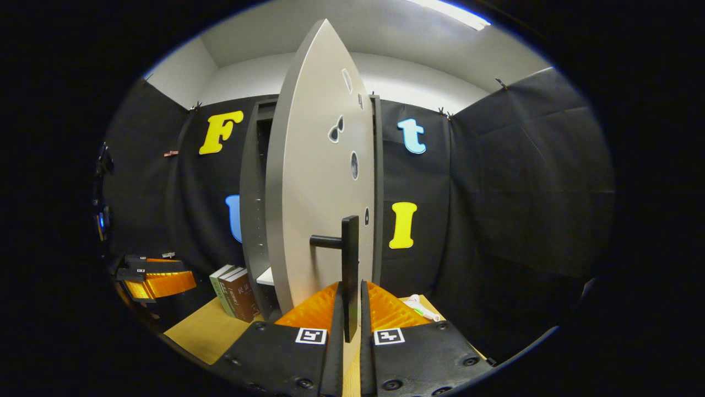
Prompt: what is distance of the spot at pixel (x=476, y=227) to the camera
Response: 81.5 cm

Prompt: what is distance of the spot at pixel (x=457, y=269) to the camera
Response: 90.4 cm

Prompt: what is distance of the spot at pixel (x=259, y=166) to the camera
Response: 45.0 cm

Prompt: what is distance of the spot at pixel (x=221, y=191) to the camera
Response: 74.6 cm

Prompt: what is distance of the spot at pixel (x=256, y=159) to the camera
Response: 43.2 cm

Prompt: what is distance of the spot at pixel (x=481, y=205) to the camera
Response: 79.0 cm

